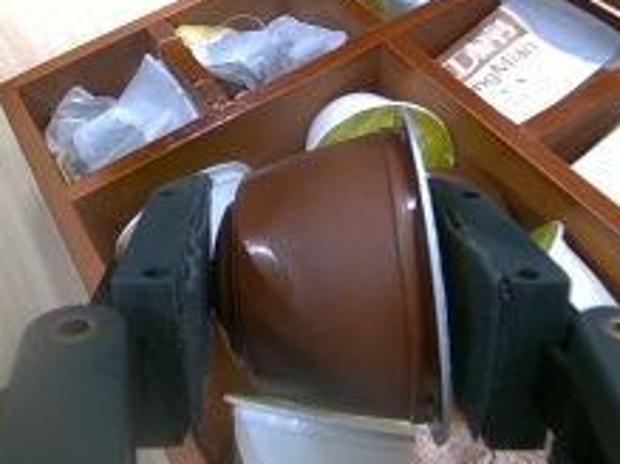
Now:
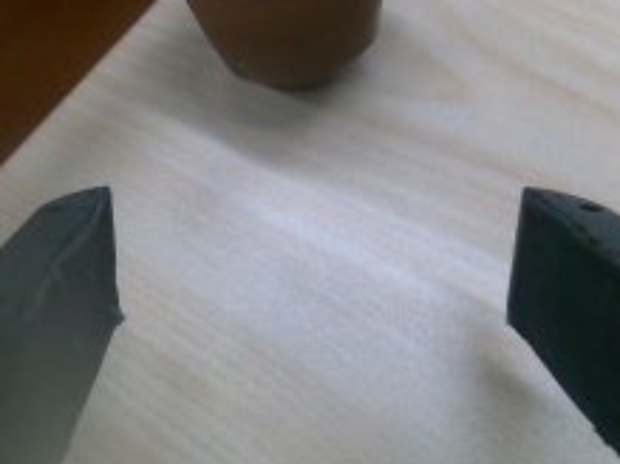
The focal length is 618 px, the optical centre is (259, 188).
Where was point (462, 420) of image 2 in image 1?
out of view
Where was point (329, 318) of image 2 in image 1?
out of view
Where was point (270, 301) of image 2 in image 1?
out of view
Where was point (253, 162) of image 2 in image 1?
out of view
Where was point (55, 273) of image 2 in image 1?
on the gripper
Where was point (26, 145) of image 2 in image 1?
out of view
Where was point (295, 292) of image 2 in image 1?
out of view
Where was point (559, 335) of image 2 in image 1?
on the gripper
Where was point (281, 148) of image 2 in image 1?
out of view
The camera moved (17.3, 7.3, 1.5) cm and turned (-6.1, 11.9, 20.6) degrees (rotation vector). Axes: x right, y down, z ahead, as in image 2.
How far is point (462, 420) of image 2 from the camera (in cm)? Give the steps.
Same point in image 1: out of view, so can't triangulate
Depth by eye: about 11.4 cm
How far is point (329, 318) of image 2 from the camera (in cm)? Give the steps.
Same point in image 1: out of view, so can't triangulate
Depth by eye: about 12.6 cm
